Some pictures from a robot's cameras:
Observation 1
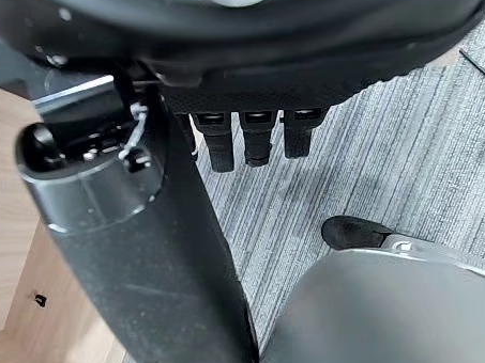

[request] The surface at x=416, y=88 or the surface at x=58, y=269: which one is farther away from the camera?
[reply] the surface at x=58, y=269
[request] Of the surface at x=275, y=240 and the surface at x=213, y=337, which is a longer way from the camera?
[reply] the surface at x=275, y=240
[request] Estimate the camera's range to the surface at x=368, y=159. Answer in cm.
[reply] roughly 59.6 centimetres
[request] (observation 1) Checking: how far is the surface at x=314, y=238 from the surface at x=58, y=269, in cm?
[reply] roughly 58.8 centimetres
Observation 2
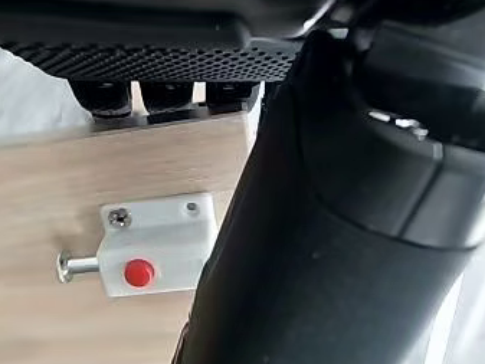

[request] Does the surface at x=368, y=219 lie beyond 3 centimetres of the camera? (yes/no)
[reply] yes
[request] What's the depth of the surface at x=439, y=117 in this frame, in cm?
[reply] roughly 5.8 centimetres
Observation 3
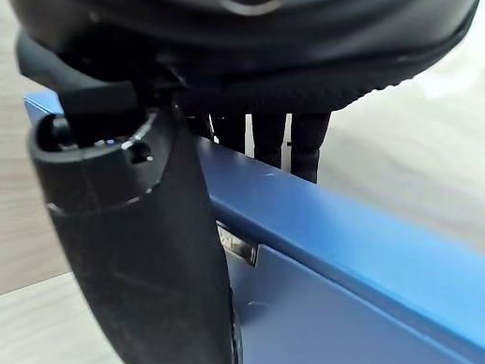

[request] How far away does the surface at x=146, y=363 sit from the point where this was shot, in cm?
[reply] roughly 7.1 centimetres
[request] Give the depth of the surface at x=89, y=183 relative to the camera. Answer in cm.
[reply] roughly 4.9 centimetres
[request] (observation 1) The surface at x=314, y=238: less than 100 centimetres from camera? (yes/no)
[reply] yes
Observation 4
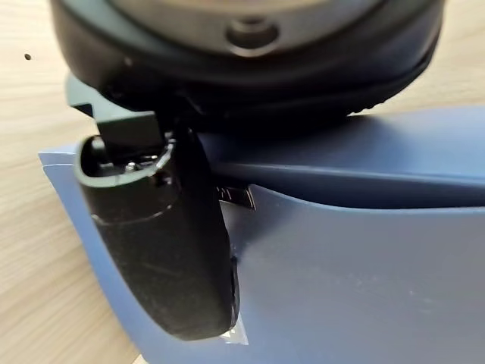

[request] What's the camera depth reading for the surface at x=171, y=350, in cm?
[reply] roughly 20.1 centimetres
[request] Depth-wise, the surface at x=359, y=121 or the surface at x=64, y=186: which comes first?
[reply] the surface at x=359, y=121
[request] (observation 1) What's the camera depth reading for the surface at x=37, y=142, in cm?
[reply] roughly 6.4 centimetres
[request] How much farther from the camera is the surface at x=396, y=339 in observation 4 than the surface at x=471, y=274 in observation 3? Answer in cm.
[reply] 2.4 centimetres
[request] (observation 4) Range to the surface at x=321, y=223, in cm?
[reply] roughly 7.3 centimetres
